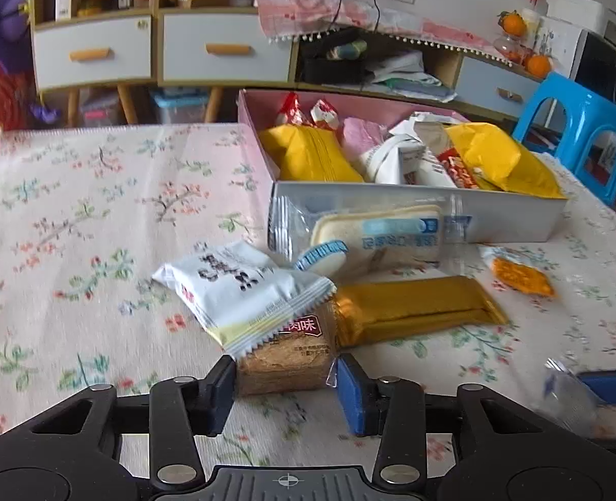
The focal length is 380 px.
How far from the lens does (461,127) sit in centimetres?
31.4

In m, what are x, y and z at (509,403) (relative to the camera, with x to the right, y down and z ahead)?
(0.053, 0.039, 0.084)

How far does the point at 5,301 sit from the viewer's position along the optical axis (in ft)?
0.55

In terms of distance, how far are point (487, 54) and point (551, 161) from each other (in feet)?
2.57

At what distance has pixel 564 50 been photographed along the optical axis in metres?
1.08

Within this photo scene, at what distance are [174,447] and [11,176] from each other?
341 millimetres

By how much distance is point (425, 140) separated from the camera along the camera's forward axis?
35.7cm

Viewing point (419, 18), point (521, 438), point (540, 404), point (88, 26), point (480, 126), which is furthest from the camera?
point (419, 18)

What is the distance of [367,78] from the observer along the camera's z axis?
108.0cm

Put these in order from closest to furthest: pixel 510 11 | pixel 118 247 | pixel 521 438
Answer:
pixel 521 438 < pixel 118 247 < pixel 510 11

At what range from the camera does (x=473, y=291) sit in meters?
0.21

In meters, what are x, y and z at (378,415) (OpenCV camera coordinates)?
(0.020, 0.044, 0.095)

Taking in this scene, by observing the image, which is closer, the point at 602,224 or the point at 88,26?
the point at 602,224

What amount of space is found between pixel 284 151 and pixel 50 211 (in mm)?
183

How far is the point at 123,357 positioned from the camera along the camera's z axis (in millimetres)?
160

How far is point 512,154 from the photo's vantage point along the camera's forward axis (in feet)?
0.86

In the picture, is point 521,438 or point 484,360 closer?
point 521,438

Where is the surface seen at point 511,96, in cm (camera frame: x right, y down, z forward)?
(73.9, -56.6, 115.9)

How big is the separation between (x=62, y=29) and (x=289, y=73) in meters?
0.68

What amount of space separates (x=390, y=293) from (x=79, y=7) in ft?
3.88

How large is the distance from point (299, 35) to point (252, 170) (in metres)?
0.86

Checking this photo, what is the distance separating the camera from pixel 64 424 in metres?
0.07

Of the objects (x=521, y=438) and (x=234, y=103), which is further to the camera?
(x=234, y=103)
